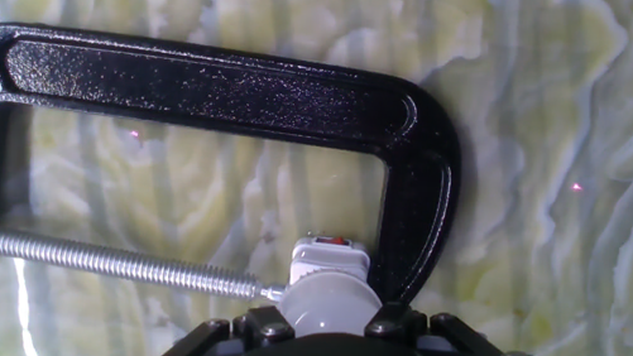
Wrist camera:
(1) Depth reading at the black C-clamp near (223,83)?
Solution: ~31 cm
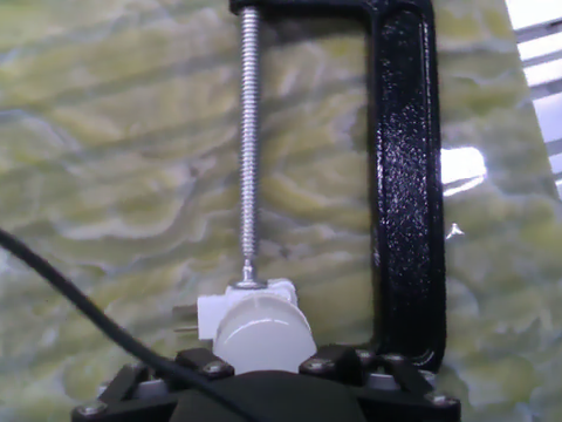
(2) Depth reading at the white socket fitting near (205,315)?
Solution: ~33 cm
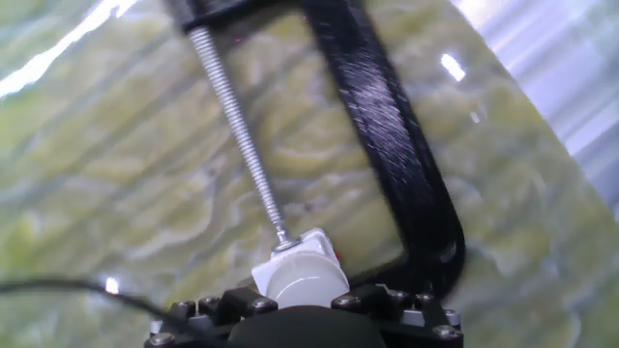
(3) Depth reading at the light bulb near (305,280)?
Solution: ~21 cm
